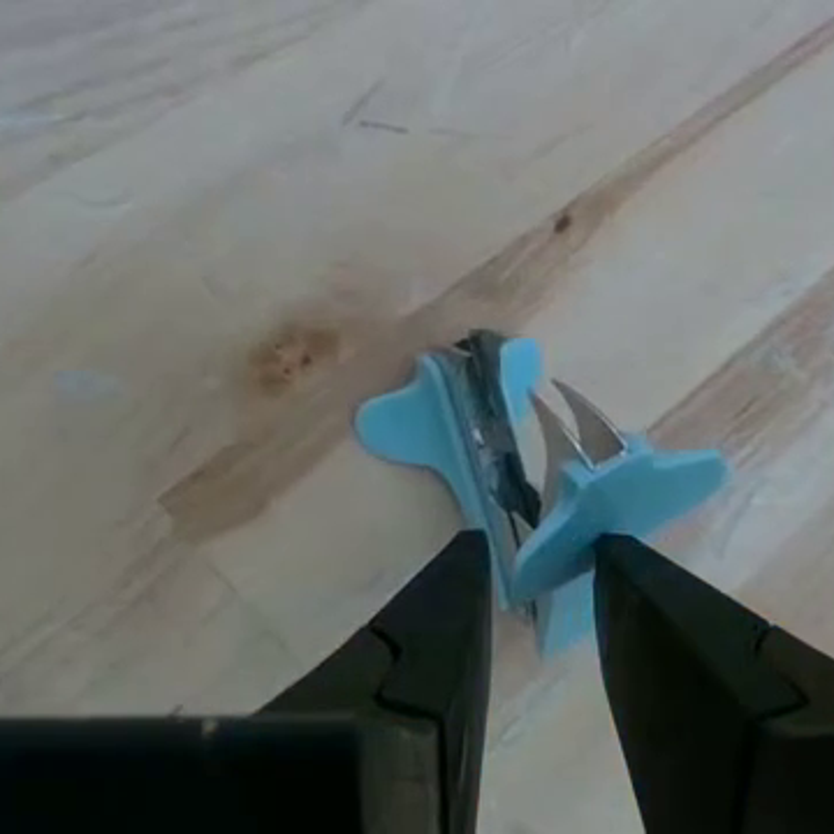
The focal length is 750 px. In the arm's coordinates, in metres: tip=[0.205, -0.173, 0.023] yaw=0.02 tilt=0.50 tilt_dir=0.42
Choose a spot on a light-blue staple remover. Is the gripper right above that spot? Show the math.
Light-blue staple remover: pixel (624, 487)
Where the gripper would land: (536, 556)
Offset right in the picture ≈ 0.015 m
Offset up in the picture ≈ 0.009 m
Picture right, in the arm's axes = (cos(yaw), sin(yaw)) = (cos(0.02), sin(0.02)) = (1.000, 0.020)
Picture up, in the arm's axes = (-sin(yaw), cos(yaw)) = (-0.020, 1.000)
Move = offset right × picture right + offset up × picture up = 0.015 × (1.000, 0.020) + 0.009 × (-0.020, 1.000) = (0.015, 0.009) m
New position = tip + move = (0.205, -0.173) + (0.015, 0.009) = (0.220, -0.164) m
Distance to move = √(0.015² + 0.009²) = 0.017 m
Lined up (within 0.02 m)? 0.017 < 0.02, so yes
